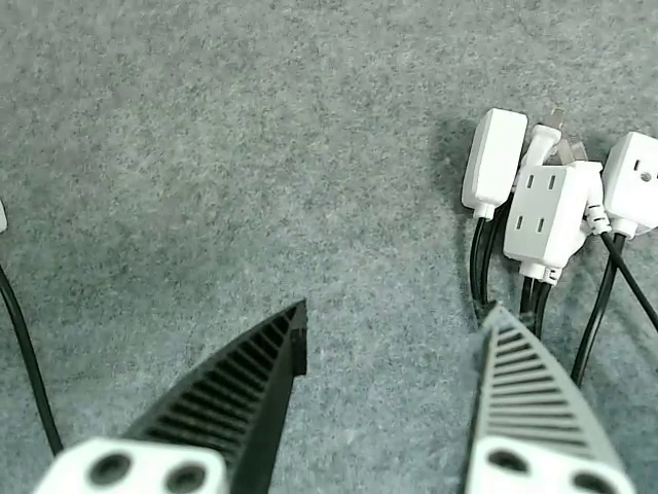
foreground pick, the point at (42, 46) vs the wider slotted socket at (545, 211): The wider slotted socket at (545, 211).
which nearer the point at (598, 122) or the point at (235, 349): The point at (235, 349).
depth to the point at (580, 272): 10 inches.
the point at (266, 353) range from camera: 4 inches.
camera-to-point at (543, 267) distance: 9 inches.
